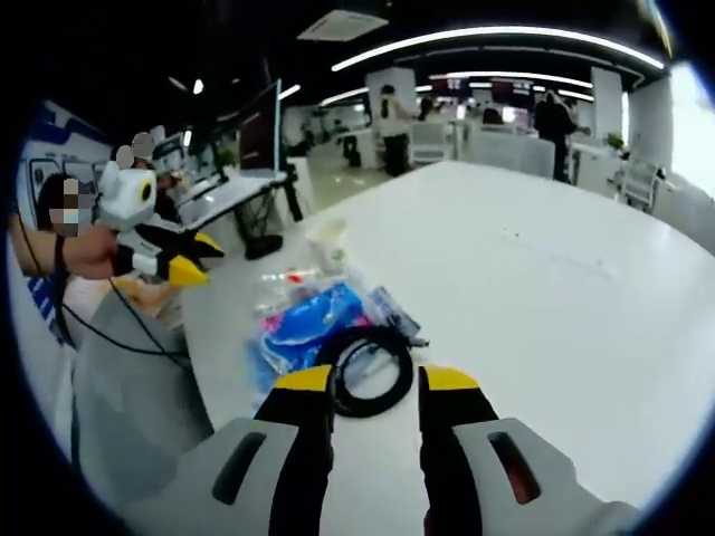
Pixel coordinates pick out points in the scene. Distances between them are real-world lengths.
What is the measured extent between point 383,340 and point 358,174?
4.020 meters

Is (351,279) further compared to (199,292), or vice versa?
(199,292)

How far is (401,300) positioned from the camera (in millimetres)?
329

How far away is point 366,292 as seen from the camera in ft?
1.167

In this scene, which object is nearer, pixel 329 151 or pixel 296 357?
pixel 296 357

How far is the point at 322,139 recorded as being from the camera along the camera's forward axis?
4.382 m

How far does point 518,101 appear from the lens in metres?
2.089

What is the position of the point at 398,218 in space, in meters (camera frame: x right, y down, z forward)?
(0.070, -0.102, 0.554)

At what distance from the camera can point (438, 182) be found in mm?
749

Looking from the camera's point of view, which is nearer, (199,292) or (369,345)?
(369,345)

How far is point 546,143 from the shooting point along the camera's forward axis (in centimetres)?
71.4

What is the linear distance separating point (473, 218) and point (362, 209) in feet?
0.958

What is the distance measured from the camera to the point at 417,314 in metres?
0.303

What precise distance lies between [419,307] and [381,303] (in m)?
0.054

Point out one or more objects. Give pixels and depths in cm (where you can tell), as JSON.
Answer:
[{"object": "pack", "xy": [304, 324], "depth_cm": 27.9}, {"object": "cable", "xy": [363, 369]}]

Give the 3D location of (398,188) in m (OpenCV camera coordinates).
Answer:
(0.097, -0.241, 0.749)

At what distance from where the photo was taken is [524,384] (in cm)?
18.6

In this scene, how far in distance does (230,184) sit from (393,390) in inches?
28.43
